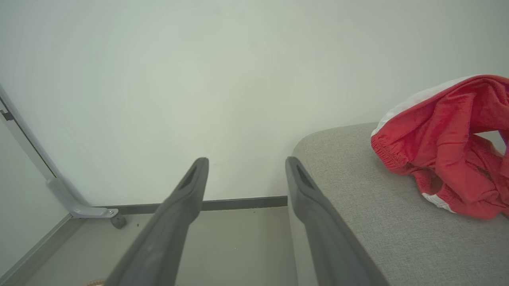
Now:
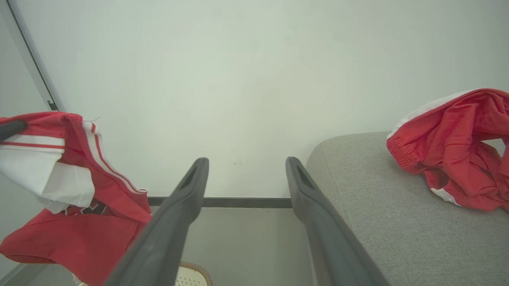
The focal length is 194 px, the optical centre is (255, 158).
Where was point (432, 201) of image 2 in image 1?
[423, 208]
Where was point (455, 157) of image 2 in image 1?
[450, 159]
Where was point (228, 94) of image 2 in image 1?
[198, 91]
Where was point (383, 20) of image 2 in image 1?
[362, 0]
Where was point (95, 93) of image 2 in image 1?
[52, 98]
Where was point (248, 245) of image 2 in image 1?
[233, 251]
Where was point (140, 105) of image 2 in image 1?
[103, 107]
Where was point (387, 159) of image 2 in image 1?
[373, 158]
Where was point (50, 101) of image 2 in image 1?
[3, 111]
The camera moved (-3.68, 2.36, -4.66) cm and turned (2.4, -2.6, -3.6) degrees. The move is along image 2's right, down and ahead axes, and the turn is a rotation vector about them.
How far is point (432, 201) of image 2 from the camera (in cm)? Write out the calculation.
Same point in image 1: (423, 208)
Lens distortion: small
Without the rotation = (423, 208) rotated by (-2.4, 2.6, 3.6) degrees = (437, 230)
Parallax in y = 230 - 201 = 29 px
Pixels from centre = 230 - 158 = 72 px
Depth = (focal length · move down - pixels from centre · move ahead) / parallax = (194 · 2.36 - 72 · (-4.66)) / 29 = (457.84 - (-335.52)) / 29 = 793.36 / 29 = 27.4 cm
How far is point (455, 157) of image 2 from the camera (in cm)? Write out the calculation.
Same point in image 1: (450, 159)
Lens distortion: too large to triangulate
Depth ≈ 23.8 cm
